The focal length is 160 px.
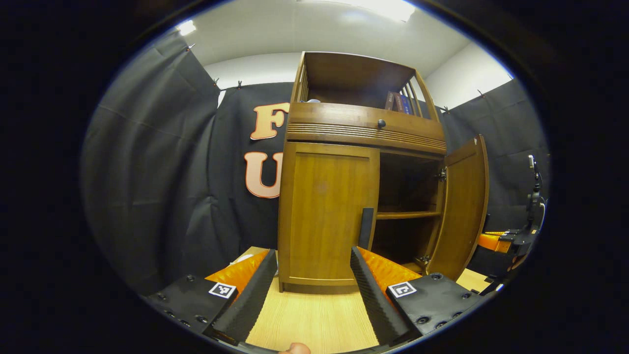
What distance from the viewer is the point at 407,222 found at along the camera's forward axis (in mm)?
640

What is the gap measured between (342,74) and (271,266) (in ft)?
2.997

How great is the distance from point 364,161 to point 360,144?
0.180 feet

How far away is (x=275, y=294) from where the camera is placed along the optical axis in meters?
0.420

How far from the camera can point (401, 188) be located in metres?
0.715

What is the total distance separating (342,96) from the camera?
0.786 m

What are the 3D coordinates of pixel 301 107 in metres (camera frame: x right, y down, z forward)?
(-0.034, -0.253, 0.439)

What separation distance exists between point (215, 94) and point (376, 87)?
43.86 inches

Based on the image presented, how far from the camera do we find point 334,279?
0.423m

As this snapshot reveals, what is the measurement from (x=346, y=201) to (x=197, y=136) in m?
0.954

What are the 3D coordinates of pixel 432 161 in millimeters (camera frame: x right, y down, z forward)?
(434, -77, 445)

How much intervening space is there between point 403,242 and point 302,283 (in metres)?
0.523

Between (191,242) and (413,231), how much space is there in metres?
1.175

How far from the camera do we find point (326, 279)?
423 millimetres

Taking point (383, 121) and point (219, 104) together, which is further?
point (219, 104)

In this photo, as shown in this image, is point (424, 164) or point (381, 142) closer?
point (381, 142)

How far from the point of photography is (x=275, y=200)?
91.9cm

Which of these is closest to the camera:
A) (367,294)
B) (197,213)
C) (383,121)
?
(367,294)

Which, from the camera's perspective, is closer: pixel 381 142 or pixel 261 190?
pixel 381 142

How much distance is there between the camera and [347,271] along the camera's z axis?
1.374 feet

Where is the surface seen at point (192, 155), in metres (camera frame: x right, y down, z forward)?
(-0.721, -0.167, 0.734)

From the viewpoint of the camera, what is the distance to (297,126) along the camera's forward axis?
0.431m

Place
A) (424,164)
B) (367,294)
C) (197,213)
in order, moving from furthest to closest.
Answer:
(197,213), (424,164), (367,294)
